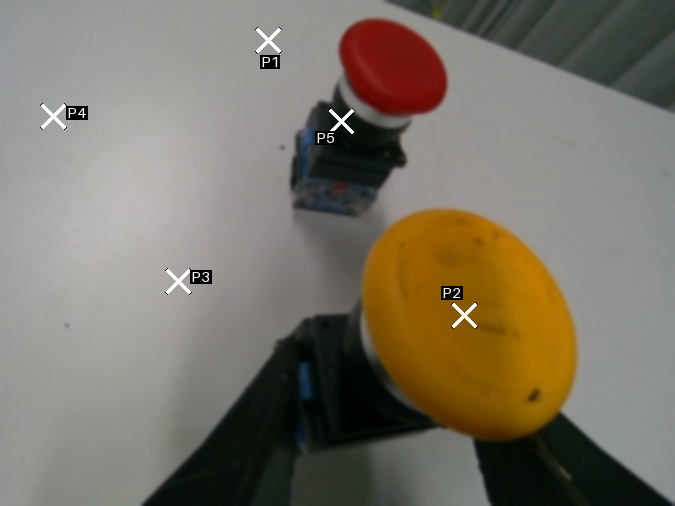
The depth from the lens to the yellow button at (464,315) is 6.2 cm.
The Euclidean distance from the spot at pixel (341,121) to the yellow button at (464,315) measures 10.1 cm.
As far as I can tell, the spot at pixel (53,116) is 16.1 cm from the camera.
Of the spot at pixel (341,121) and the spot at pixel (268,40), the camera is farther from the spot at pixel (268,40).
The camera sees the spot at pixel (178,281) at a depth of 15.2 cm.
